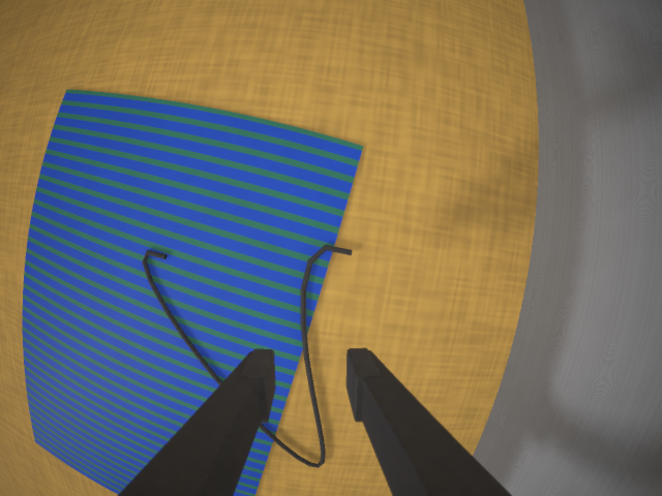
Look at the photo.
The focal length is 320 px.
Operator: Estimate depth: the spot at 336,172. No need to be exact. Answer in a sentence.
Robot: I'd say 209 mm.
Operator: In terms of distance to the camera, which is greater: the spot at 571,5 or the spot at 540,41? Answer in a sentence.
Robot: The spot at 540,41 is further away.
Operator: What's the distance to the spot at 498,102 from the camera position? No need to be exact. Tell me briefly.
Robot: Roughly 213 mm from the viewpoint.
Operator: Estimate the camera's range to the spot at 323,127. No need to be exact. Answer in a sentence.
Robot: Its depth is about 209 mm.
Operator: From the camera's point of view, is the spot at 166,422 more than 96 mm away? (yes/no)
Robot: Yes
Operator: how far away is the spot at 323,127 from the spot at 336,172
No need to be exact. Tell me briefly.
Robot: Around 34 mm, point to point.
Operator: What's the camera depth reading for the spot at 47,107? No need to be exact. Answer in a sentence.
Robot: It's roughly 194 mm from the lens.
